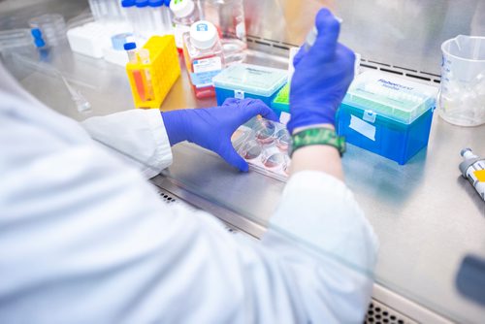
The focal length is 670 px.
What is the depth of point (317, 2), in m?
1.230
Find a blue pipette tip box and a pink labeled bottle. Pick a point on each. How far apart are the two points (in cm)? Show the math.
Blue pipette tip box: at (387, 114), depth ≈ 97.8 cm
Pink labeled bottle: at (203, 57), depth ≈ 120.2 cm
Gap in the image plane ≈ 30.8 cm
Depth gap = 120.2 - 97.8 = 22.4 cm
Straight-line distance = √(gap in the image plane² + depth gap²) = √(30.8² + 22.4²) = 38.1 cm
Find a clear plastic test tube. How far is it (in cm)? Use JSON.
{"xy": [136, 72], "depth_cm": 118.0}
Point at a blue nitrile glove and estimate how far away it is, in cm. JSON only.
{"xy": [320, 76], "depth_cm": 85.3}
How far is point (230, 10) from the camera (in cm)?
136.5
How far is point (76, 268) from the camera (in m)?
0.651
